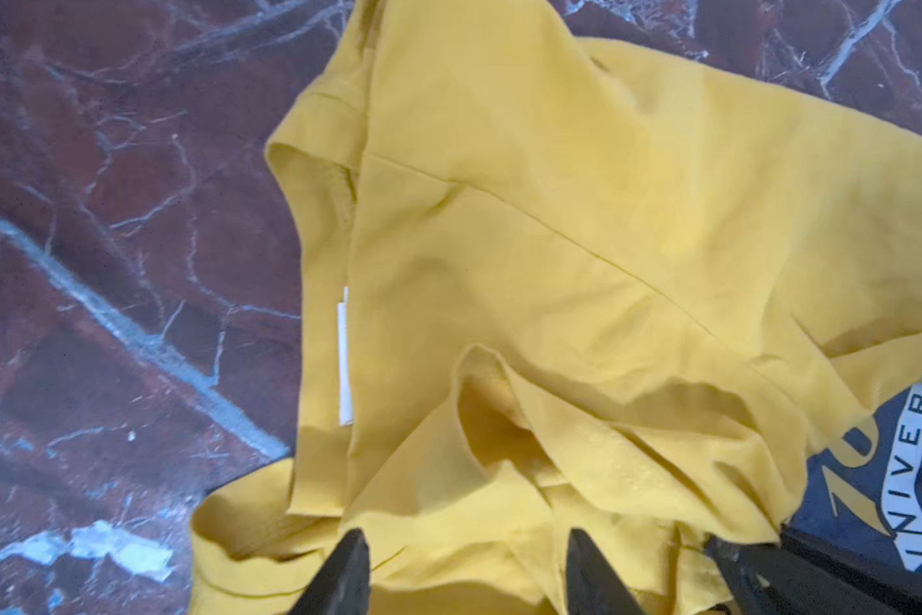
Estimate the sideways and vertical offset of the mustard-yellow t-shirt @ 651,261 from the gripper's line of sight. Report lengths in cm. Use signs: + is right and up.
(+7.2, +2.8)
Would the mustard-yellow t-shirt @ 651,261 remain out ahead of the end effector after it moves 5 cm forward? Yes or no?
yes
